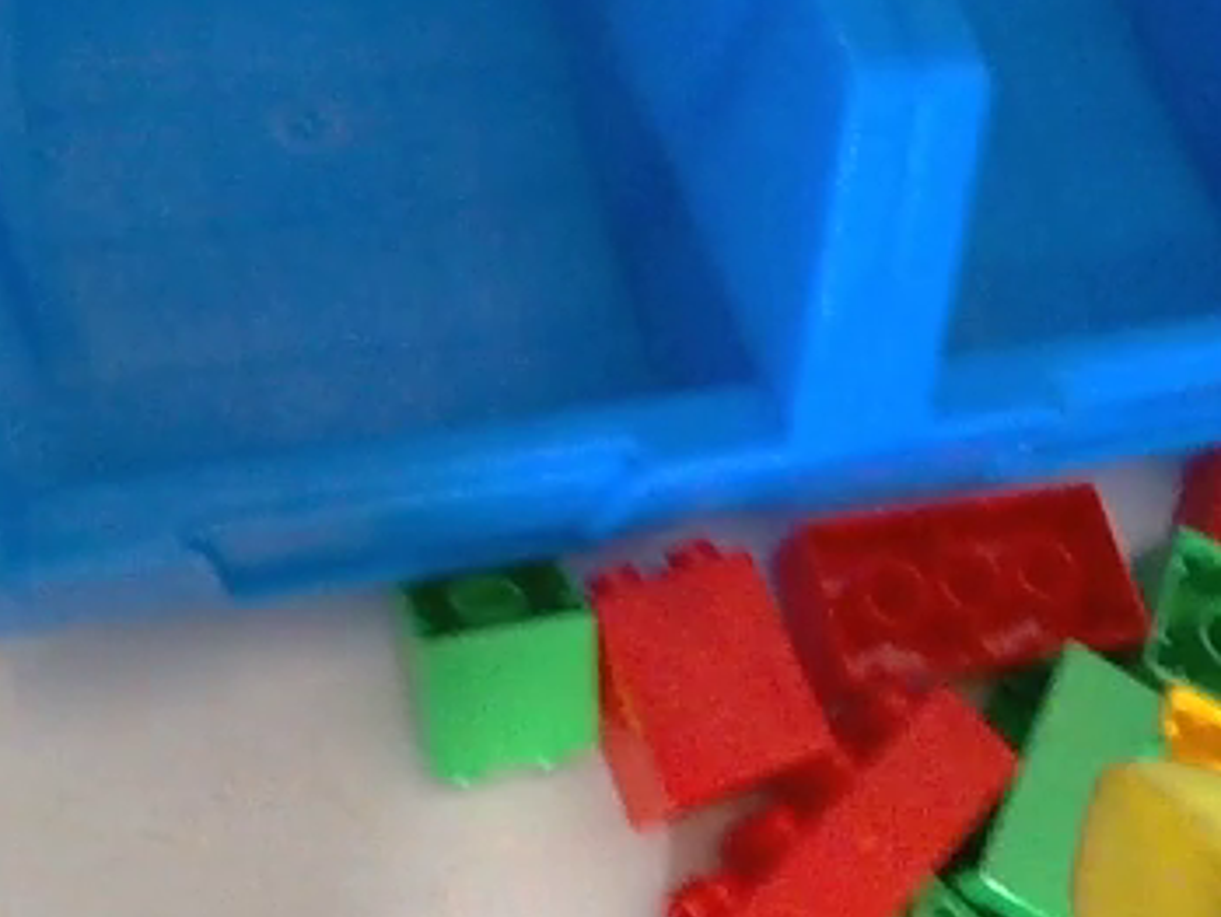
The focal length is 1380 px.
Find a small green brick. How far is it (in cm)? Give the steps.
Location: (502, 670)
Edge pixels: (489, 573), (519, 767)
Apparent size = √((519 - 489)² + (767 - 573)²) = 196 px
Real size ≈ 3.5 cm
Distance = focal length × real size / apparent size = 1380 × 3.5 / 196 = 24.6 cm
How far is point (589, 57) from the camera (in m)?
0.320
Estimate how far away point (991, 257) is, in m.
0.323
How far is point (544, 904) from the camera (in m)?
0.250
